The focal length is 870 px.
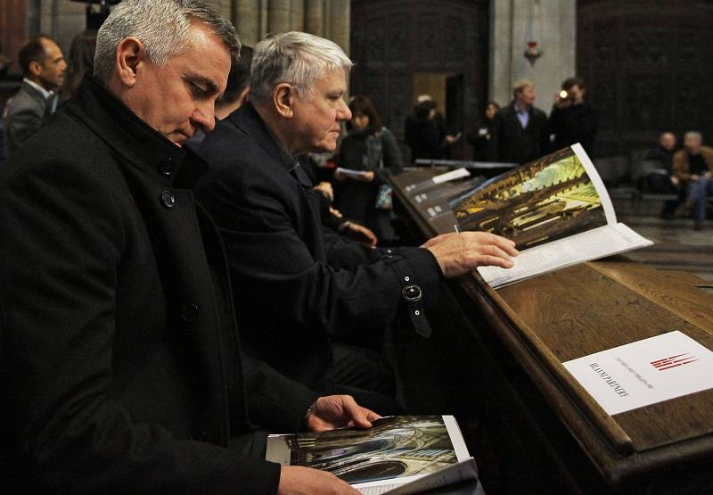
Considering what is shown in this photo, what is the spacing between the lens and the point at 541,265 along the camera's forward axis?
209 centimetres

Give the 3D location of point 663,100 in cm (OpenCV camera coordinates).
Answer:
(480, -230, 1352)

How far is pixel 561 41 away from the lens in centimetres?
1290

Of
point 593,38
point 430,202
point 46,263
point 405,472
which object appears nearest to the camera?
point 46,263

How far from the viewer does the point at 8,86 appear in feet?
25.5

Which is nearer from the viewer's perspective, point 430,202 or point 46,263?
point 46,263

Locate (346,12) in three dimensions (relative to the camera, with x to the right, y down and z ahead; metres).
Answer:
(-0.15, -3.43, 12.67)

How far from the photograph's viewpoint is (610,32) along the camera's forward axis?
13.4 metres

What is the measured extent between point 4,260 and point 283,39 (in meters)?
1.50

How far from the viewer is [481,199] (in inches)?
104

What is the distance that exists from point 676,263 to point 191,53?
624cm

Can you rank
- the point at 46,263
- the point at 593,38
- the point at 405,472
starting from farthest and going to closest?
the point at 593,38
the point at 405,472
the point at 46,263

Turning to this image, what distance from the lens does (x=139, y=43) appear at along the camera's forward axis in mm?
1453

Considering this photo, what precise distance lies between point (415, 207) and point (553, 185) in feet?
4.96

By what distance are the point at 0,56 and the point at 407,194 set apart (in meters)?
5.41

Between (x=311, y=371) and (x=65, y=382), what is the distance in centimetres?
115

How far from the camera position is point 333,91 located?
2480 mm

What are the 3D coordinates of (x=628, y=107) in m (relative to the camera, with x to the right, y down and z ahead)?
(4.26, -2.19, 13.54)

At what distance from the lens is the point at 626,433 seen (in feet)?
3.54

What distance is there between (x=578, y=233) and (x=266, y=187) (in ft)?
2.61

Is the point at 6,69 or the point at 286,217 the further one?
the point at 6,69

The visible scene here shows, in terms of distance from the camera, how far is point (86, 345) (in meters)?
1.15

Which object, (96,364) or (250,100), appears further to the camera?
(250,100)
